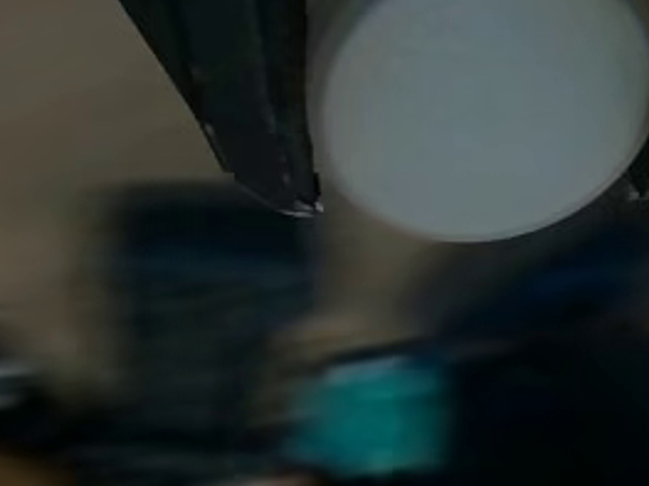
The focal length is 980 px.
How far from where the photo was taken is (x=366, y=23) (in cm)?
8.2

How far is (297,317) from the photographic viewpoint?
0.42 meters

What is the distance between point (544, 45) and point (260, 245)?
0.33m

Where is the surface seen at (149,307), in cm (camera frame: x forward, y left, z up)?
(41.9, 7.3, -2.8)

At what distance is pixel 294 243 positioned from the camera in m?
0.41

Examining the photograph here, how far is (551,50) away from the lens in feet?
0.27

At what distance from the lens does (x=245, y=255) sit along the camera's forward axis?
0.40m

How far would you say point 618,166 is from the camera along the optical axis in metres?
0.09

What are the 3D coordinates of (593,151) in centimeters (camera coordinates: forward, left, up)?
(9.0, -2.5, 0.8)

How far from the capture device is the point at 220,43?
3.04 inches

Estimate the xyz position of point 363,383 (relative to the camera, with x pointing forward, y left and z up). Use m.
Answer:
(0.541, -0.022, -0.078)

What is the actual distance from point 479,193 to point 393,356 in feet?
1.47

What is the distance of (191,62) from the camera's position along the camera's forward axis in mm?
79

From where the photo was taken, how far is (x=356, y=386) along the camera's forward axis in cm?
54.3

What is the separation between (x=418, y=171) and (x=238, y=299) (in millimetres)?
319
